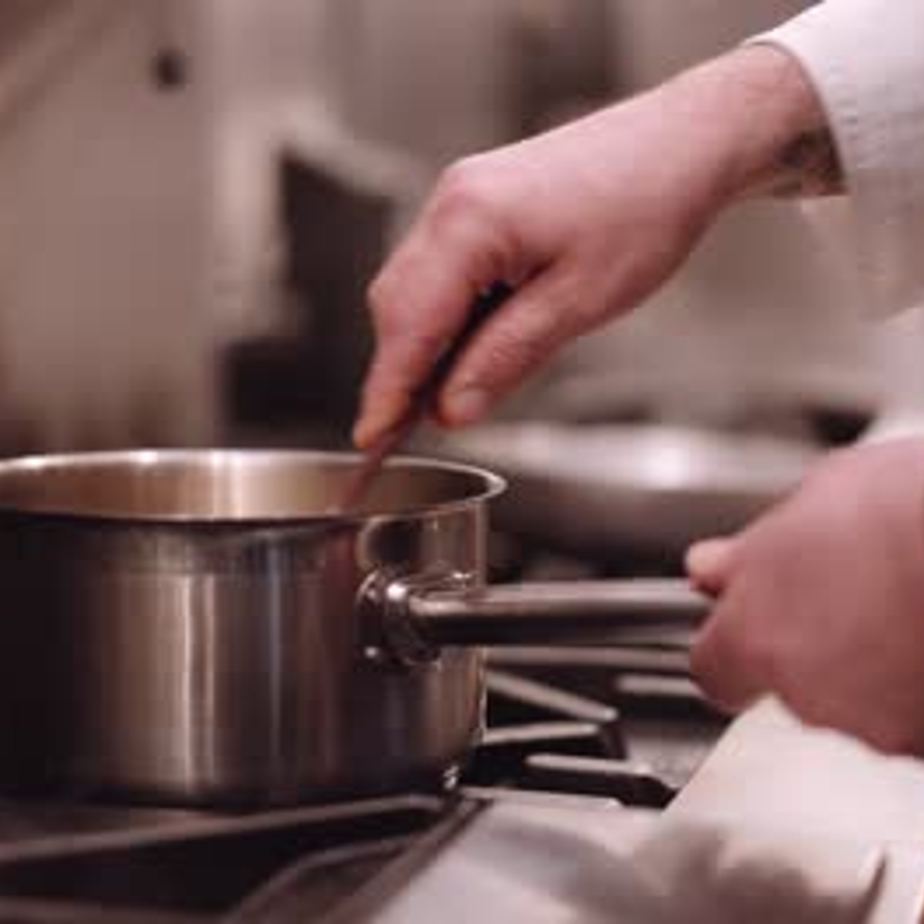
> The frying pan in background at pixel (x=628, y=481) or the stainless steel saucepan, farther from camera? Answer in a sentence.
Checking the frying pan in background at pixel (x=628, y=481) against the stainless steel saucepan, the farther from the camera turns out to be the frying pan in background.
